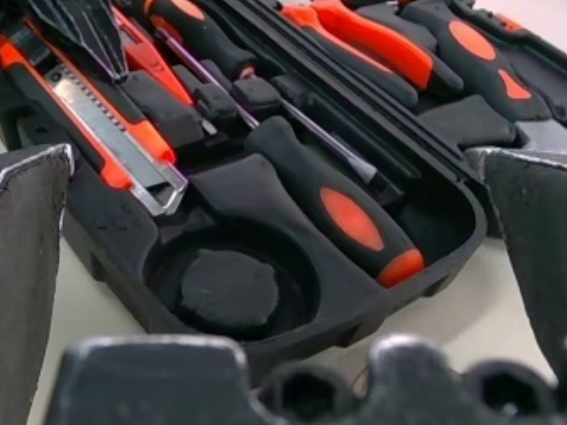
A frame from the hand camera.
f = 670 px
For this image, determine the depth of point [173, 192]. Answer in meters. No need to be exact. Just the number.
0.25
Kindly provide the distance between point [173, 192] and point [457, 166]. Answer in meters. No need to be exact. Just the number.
0.12
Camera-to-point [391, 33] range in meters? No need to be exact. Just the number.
0.36
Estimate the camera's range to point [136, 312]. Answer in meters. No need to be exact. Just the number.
0.22
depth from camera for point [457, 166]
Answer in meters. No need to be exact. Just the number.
0.29
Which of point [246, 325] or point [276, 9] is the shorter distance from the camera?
point [246, 325]
